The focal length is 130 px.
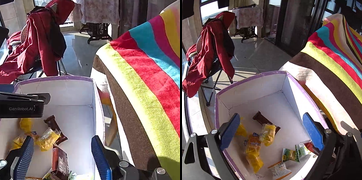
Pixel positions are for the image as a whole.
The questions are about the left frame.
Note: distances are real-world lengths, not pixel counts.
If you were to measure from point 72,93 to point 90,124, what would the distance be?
11.6 centimetres

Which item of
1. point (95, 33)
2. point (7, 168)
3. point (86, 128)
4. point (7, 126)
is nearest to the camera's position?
point (7, 168)

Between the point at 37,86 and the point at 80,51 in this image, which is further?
the point at 80,51

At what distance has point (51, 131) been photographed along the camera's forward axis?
0.346 metres

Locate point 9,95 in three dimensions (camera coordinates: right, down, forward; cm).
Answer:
(-9.3, 0.5, 13.3)

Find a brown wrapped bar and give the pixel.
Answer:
(60, 167)

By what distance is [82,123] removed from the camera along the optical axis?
1.336 ft

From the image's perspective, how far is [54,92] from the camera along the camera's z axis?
424 mm

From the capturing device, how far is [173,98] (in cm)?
17.8

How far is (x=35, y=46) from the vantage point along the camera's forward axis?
687 mm

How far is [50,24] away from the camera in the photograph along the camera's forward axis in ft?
2.129

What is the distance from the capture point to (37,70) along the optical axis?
759mm

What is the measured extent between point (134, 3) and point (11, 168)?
1.974 meters

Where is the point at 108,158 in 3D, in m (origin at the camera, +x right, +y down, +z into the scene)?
(0.015, 0.047, 0.083)

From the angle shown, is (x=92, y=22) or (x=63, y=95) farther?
(x=92, y=22)

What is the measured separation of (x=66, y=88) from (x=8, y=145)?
253mm

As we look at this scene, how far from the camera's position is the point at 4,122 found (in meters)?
0.292

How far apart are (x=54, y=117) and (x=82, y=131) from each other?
0.100 m
